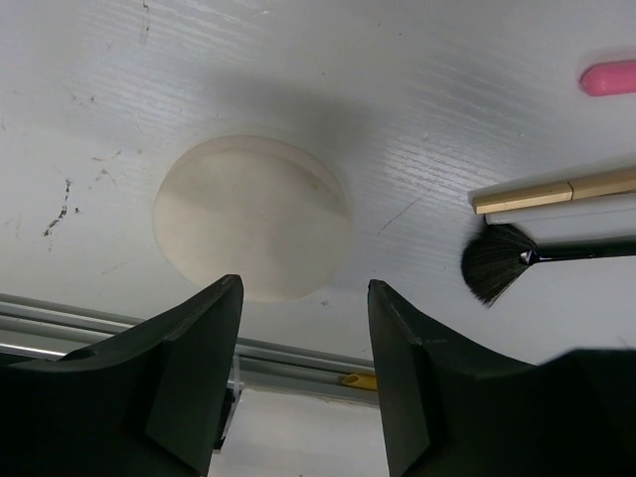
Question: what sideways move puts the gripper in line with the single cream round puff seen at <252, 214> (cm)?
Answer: Left by 2.2 cm.

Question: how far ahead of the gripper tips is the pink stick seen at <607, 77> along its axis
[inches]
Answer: Approximately 2.0 in.

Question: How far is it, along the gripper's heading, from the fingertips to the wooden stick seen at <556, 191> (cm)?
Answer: Approximately 4.2 cm.

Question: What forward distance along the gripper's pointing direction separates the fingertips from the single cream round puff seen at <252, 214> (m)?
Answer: Approximately 0.034 m.

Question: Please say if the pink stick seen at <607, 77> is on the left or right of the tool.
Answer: Right.

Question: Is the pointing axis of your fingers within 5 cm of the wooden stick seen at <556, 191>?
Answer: No.

